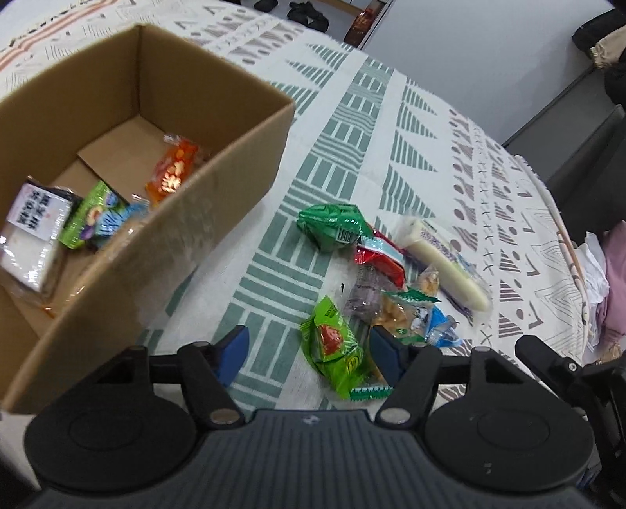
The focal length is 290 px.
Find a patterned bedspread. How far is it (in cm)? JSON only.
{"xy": [372, 140], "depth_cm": 30.9}
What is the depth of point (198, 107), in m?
0.168
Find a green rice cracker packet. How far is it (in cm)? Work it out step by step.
Location: (331, 225)
Endpoints: (326, 204), (341, 247)
Span in the image = √((341 − 326)² + (247 − 204)²) = 46 px
Actual span ≈ 3.1 cm
Distance = focal length × actual span / span in the image = 290 × 3.1 / 46 = 19.5 cm
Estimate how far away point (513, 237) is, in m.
0.341
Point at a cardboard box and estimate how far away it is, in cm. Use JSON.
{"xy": [94, 117], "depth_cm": 15.7}
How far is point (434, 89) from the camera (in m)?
1.173
